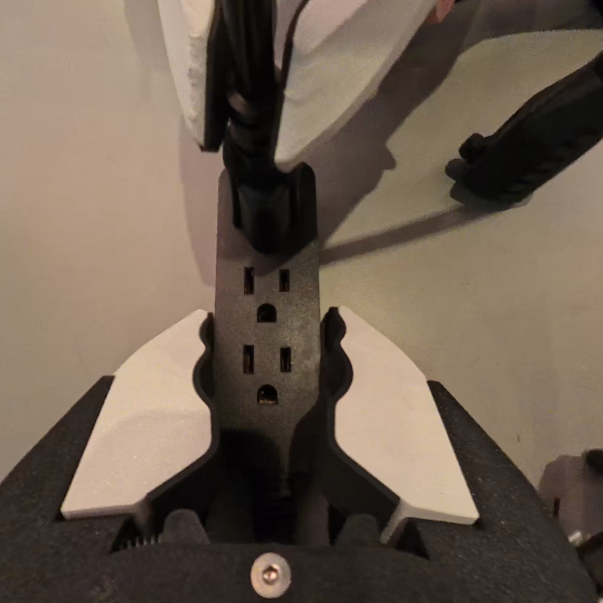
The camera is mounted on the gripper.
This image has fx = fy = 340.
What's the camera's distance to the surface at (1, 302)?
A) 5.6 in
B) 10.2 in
A)
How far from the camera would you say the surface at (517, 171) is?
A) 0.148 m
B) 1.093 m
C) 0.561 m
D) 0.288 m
A)
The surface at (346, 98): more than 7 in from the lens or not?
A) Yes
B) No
B)
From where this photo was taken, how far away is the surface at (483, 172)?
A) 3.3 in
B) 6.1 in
B)
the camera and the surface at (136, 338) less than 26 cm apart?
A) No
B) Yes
B)
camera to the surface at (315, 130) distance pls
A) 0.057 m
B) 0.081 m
B)
